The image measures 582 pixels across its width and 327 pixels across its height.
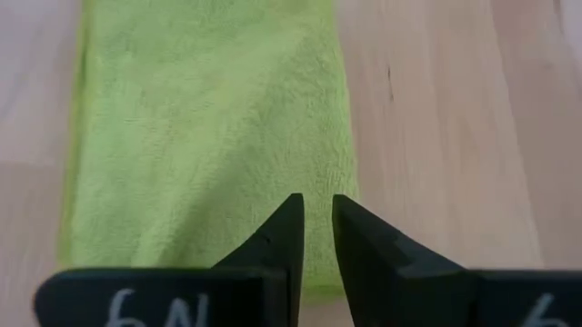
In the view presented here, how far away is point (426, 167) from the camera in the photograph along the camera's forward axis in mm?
161

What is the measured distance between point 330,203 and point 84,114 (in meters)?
0.135

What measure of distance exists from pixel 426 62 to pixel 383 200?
0.096m

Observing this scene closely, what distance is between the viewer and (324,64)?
0.174 m

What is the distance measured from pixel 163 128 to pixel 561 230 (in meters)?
0.216

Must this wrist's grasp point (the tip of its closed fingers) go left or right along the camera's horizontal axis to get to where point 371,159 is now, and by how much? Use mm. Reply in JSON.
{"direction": "right", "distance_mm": 32}

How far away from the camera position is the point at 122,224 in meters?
0.135

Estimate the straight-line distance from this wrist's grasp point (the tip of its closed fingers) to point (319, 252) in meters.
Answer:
0.038

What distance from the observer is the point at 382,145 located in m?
0.163

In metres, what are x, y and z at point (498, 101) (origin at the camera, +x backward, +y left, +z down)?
(-0.178, -0.126, -0.039)

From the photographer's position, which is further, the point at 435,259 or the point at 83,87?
the point at 83,87

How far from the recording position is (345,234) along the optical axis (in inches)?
3.49

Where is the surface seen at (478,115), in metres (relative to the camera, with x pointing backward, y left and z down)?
(-0.174, -0.111, -0.029)

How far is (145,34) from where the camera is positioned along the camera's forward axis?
168 mm

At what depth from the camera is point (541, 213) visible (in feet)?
0.516

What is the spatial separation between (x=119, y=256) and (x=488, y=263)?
0.581ft

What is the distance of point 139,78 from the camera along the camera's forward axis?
6.27 inches

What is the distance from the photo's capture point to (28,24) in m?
0.172

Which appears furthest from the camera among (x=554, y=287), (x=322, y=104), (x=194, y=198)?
(x=322, y=104)

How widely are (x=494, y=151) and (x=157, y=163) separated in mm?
184

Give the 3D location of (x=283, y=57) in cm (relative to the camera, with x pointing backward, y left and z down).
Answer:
(-17.1, 0.5, -6.2)

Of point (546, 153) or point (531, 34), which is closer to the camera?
point (546, 153)

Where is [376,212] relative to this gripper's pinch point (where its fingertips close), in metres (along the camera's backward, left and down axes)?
(-0.042, -0.033, 0.006)

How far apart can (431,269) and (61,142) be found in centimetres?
17.6

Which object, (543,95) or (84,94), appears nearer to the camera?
(84,94)

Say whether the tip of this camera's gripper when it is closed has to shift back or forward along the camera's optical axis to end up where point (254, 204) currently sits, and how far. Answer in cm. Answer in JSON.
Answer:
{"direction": "forward", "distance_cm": 3.7}

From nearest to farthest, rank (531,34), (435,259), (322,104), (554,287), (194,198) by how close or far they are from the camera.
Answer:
(554,287) < (435,259) < (194,198) < (322,104) < (531,34)
